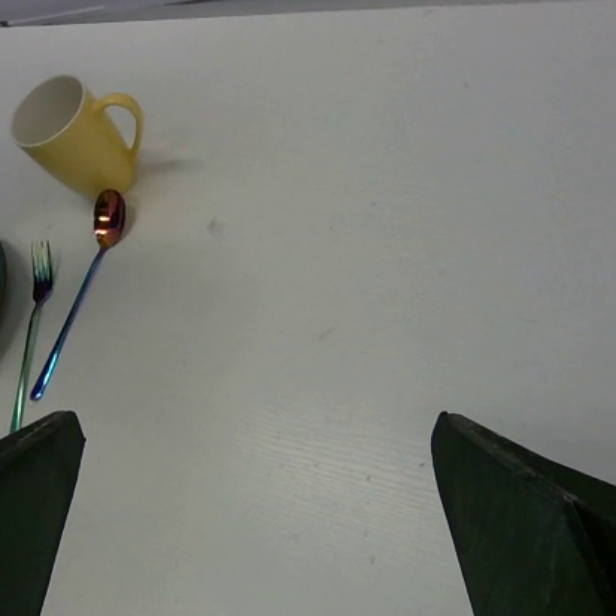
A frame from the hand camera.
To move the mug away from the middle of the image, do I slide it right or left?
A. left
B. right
A
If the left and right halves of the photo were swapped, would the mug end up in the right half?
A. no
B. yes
B
